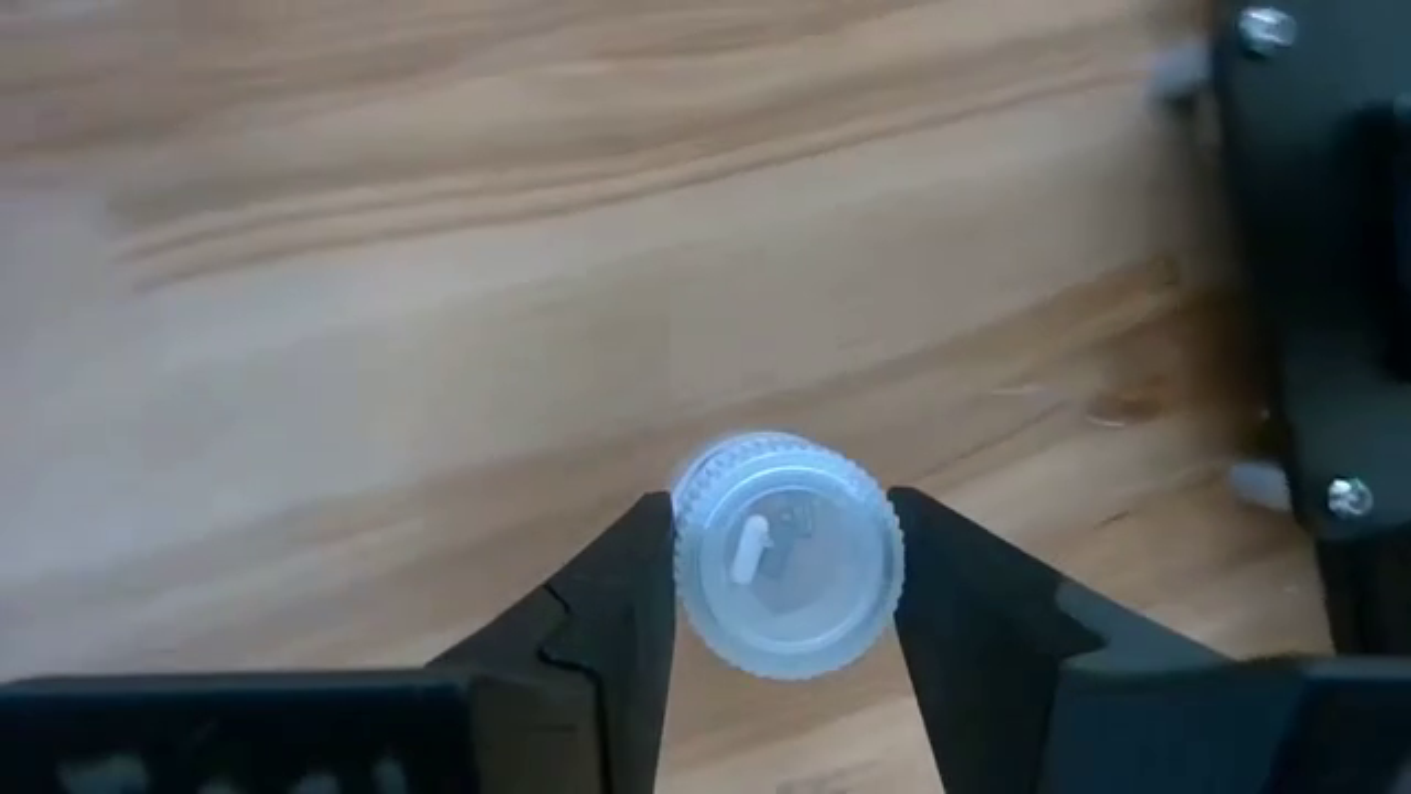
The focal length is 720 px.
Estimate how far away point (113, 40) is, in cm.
14.4
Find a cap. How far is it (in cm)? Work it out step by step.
Position in the image: (785, 517)
Endpoints: (788, 435), (788, 678)
Span in the image = 678 − 435 = 243 px
Physical span ≈ 3.3 cm
Depth = focal length × physical span / span in the image = 720 × 3.3 / 243 = 9.8 cm
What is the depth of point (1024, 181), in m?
0.175
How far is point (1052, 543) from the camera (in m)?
0.183
